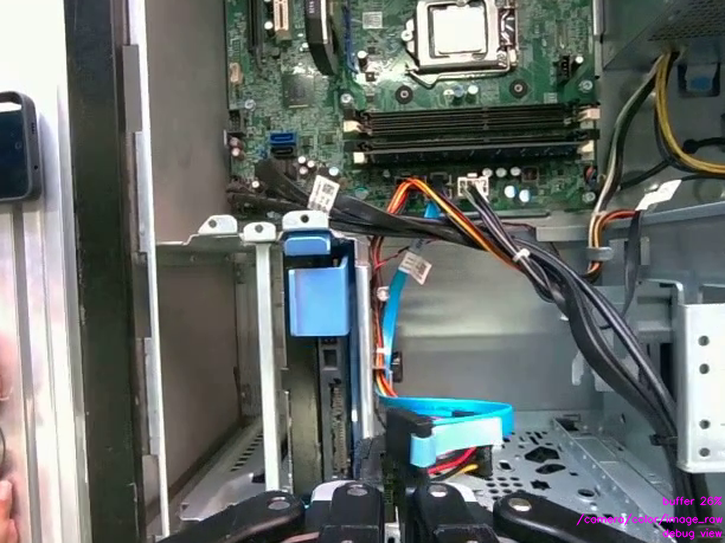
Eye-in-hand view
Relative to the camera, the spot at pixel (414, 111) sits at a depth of 12.2 inches.
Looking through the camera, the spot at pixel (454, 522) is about 3.8 inches away.
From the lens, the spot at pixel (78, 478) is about 14.0 inches away.
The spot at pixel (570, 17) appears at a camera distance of 12.1 inches.
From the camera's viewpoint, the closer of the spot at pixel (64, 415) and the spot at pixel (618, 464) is the spot at pixel (618, 464).
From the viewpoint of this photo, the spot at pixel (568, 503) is 8.9 inches away.
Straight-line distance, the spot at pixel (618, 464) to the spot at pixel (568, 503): 2.6 inches.
